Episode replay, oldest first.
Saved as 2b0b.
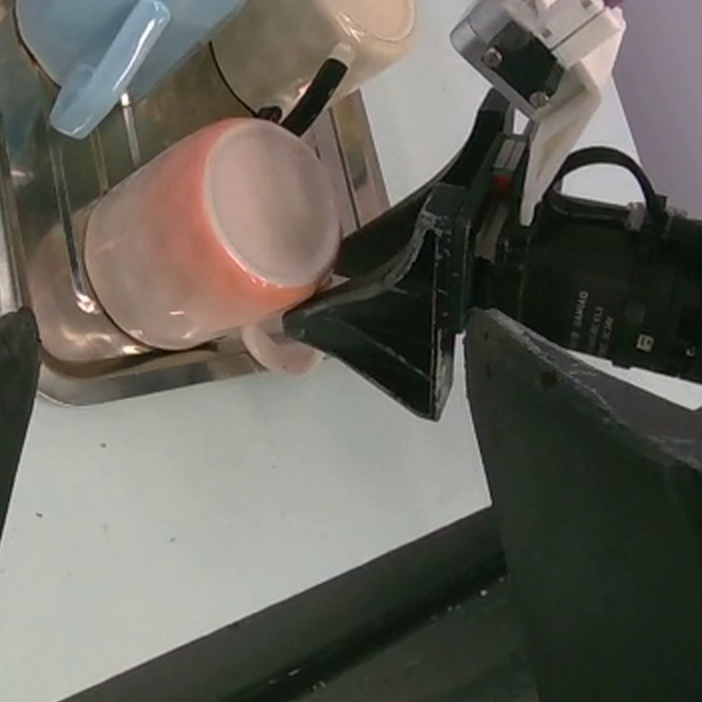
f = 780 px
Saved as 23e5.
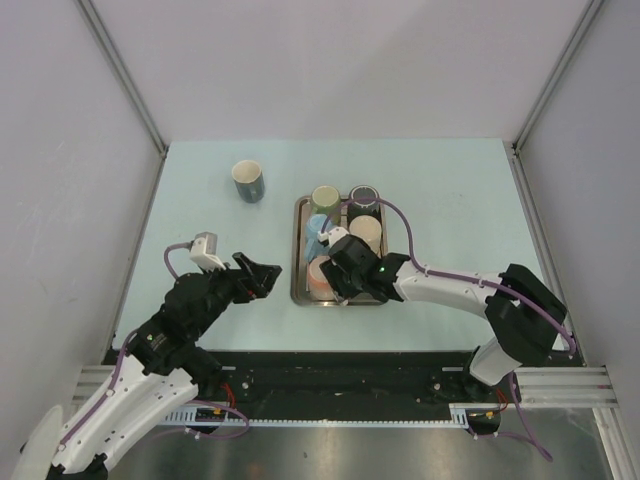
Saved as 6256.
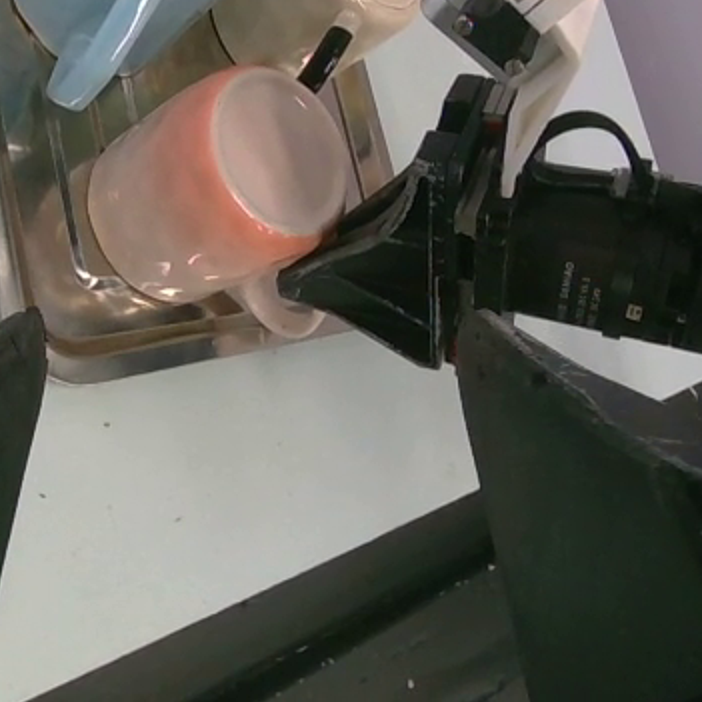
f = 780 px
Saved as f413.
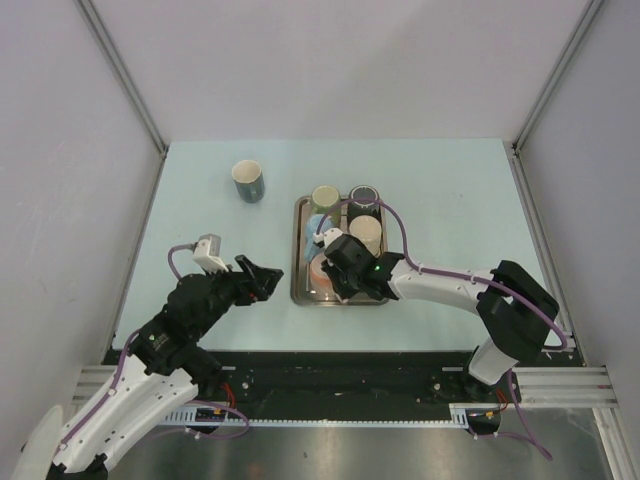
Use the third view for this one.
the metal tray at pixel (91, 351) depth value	334mm.
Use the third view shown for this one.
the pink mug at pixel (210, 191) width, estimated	108mm.
